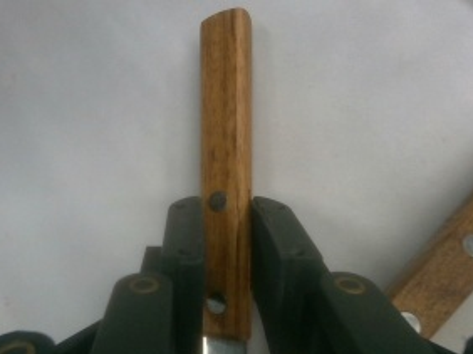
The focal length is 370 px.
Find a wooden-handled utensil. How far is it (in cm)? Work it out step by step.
Pixel: (225, 126)
Endpoints: (202, 205), (250, 205)
Size in the image = 250 - 202 = 48 px
Actual size ≈ 1.2 cm
Distance = focal length × actual size / size in the image = 370 × 1.2 / 48 = 9.2 cm
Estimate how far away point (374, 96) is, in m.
0.12
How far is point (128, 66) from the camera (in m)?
0.13
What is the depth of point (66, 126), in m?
0.13
